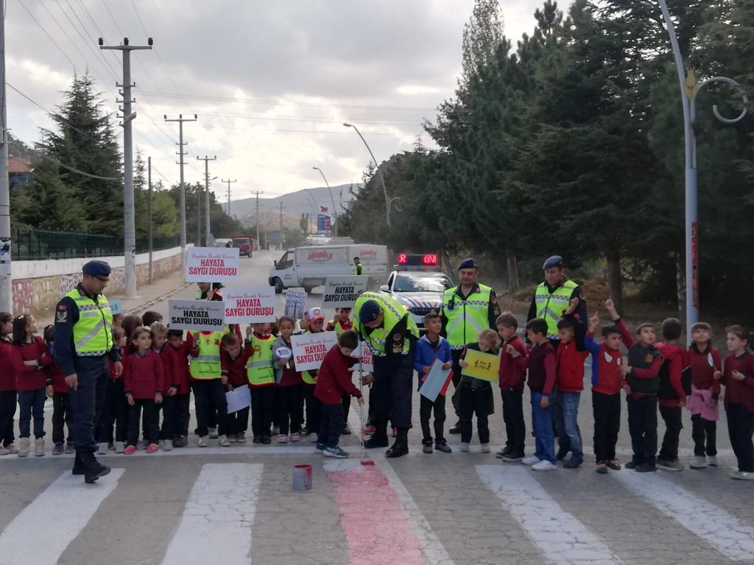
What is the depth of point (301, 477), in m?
7.578
